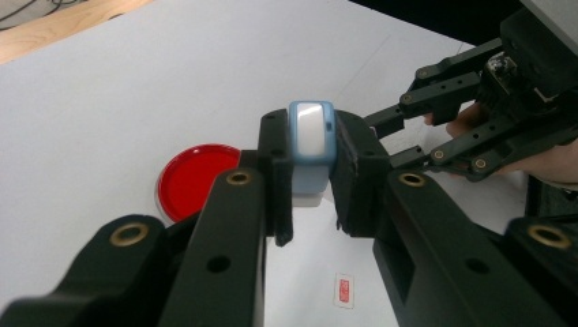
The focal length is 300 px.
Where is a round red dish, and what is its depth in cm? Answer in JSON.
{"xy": [194, 168], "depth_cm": 23.1}
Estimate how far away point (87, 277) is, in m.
0.050
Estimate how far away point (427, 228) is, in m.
0.061
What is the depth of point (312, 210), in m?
0.234
